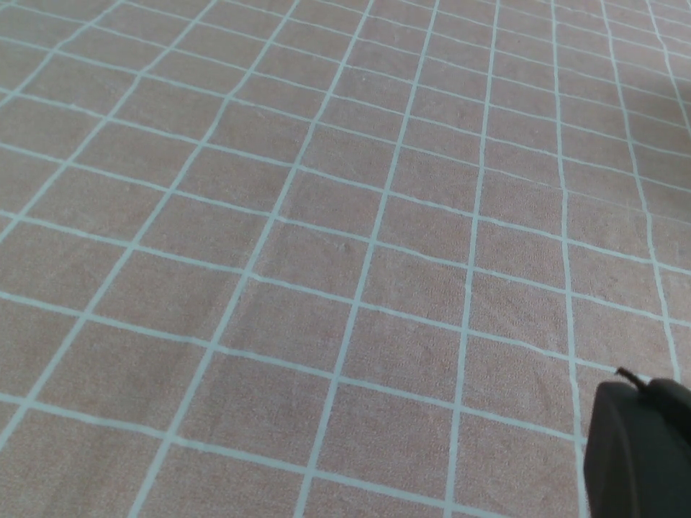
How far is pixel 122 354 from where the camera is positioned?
9.83 inches

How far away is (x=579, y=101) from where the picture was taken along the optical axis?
1.528 ft

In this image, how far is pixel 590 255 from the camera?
0.343 metres

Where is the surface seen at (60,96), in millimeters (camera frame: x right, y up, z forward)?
(-149, 85, 353)

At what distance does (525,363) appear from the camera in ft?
0.920

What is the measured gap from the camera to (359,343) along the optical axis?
0.895 feet

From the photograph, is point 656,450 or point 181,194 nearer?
point 656,450

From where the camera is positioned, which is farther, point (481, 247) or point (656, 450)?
point (481, 247)

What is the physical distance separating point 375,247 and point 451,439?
4.14 inches

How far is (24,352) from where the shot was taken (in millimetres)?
243

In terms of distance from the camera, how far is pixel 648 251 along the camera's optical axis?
355 mm

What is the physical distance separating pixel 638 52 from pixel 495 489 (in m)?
0.454

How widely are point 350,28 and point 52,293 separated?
0.984 feet

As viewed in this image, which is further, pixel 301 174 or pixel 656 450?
pixel 301 174

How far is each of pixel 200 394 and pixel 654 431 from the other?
18.0 centimetres

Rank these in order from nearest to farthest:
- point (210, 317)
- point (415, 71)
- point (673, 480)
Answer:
1. point (673, 480)
2. point (210, 317)
3. point (415, 71)

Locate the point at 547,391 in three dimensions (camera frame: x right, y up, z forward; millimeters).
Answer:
(86, -57, 271)

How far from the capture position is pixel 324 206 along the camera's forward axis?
1.090 feet

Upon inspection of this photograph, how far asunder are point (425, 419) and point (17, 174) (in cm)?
21.4

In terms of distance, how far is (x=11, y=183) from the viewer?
0.302 meters

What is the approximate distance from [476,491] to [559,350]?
0.284ft

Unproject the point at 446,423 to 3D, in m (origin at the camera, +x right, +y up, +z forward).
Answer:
(0.040, -0.064, 0.252)

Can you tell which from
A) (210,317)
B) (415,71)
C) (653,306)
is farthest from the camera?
(415,71)
